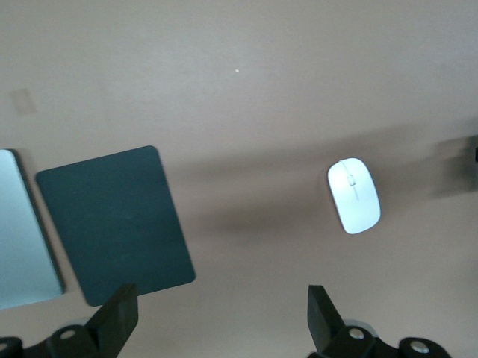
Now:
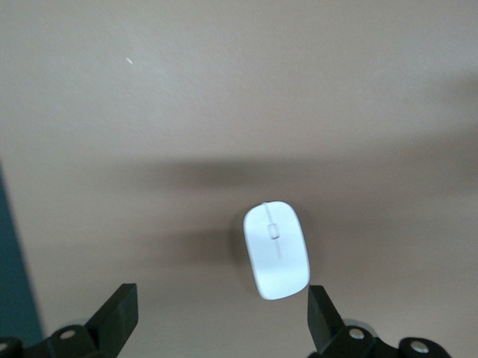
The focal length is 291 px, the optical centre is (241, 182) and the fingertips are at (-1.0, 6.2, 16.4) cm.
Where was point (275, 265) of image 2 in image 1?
[354, 205]
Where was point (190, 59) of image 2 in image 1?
[278, 62]
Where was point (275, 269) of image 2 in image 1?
[354, 209]
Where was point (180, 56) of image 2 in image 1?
[271, 61]
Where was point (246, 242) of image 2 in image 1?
[331, 190]
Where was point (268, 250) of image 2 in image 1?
[348, 194]
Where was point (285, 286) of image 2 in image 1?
[363, 222]
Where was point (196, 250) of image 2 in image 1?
[290, 205]
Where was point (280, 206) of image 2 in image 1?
[353, 161]
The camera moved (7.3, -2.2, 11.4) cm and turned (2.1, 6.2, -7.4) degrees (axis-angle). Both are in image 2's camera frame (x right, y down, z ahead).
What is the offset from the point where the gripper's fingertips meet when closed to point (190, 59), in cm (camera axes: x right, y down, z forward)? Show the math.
In image 1: (278, 62)
Lens distortion: small
Corrected for the turn = (278, 62) rotated by (-2.1, -6.2, 7.4) degrees = (260, 79)
Parallax in x = 260 - 190 = 70 px
Pixels from centre = 260 - 241 = 19 px
Depth = (focal length * move right - pixels from centre * move ahead) / parallax = (291 * 7.3 - 19 * 11.4) / 70 = (2124.3 - 216.6) / 70 = 1907.7 / 70 = 27.3 cm
Right of the camera ≈ -4.7 cm
Down from the camera ≈ -11.7 cm
Offset = (right, down, depth) - fingertips = (-4.7, -11.7, 27.3) - (-1.0, 6.2, 16.4) = (-3.7, -17.9, 10.9) cm
Is that point where the fingertips would close? no
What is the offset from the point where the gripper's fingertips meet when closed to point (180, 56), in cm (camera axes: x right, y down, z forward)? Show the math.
In image 1: (271, 61)
Lens distortion: small
Corrected for the turn = (271, 61) rotated by (-2.1, -6.2, 7.4) degrees = (254, 77)
Parallax in x = 254 - 180 = 74 px
Pixels from centre = 254 - 241 = 13 px
Depth = (focal length * move right - pixels from centre * move ahead) / parallax = (291 * 7.3 - 13 * 11.4) / 74 = (2124.3 - 148.2) / 74 = 1976.1 / 74 = 26.7 cm
Right of the camera = (x - centre x) * depth / focal length = (180 - 241) * 26.7 / 291 = -5.6 cm
Down from the camera = (y - centre y) * depth / focal length = (56 - 182) * 26.7 / 291 = -11.6 cm
Offset = (right, down, depth) - fingertips = (-5.6, -11.6, 26.7) - (-1.0, 6.2, 16.4) = (-4.6, -17.8, 10.3) cm
Is that point where the fingertips would close? no
